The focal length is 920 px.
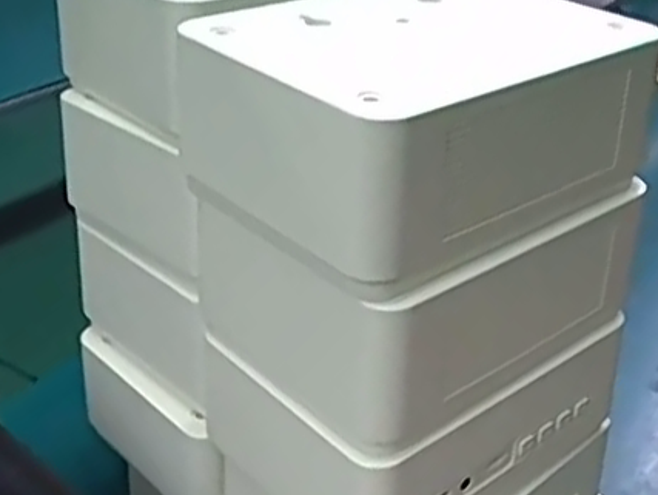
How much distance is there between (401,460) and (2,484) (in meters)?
0.156

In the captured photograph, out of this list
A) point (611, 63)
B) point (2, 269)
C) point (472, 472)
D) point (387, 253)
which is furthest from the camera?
point (2, 269)

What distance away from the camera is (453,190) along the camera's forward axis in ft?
0.852

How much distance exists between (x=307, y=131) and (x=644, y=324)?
0.465 meters

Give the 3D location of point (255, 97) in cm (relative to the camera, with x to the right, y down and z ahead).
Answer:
(-2.1, -4.4, 27.1)

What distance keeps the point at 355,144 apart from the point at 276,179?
0.119 feet

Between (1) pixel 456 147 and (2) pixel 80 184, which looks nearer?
(1) pixel 456 147

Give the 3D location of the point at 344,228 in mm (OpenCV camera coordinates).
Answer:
(4, -5, 258)

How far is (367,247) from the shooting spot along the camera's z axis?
0.838ft

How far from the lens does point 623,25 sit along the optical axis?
1.020 feet

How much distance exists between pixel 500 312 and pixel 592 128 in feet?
0.228

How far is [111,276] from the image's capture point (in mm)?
406

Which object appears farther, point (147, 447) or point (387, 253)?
point (147, 447)

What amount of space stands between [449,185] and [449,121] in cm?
1.9

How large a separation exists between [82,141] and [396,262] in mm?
182

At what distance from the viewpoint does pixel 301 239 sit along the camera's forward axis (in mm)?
273

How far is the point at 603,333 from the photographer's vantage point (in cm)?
35.0

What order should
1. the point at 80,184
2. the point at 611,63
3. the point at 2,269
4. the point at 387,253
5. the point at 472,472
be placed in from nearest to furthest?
the point at 387,253 → the point at 611,63 → the point at 472,472 → the point at 80,184 → the point at 2,269

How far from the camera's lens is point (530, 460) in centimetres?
34.4

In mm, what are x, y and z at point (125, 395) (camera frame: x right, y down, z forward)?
(-90, 65, 413)

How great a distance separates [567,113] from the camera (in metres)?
0.292

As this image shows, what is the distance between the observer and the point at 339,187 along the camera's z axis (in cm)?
25.5

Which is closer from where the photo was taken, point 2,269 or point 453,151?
point 453,151
